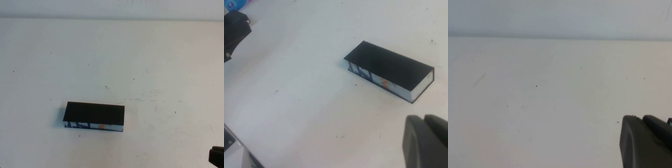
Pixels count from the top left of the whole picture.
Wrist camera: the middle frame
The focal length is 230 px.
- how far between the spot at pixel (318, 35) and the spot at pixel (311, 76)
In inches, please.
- ~6.2 in
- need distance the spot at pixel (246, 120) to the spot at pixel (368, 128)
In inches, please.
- ~11.0 in
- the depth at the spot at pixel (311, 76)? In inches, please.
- ~21.5 in
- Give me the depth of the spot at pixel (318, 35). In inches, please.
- ~25.6 in
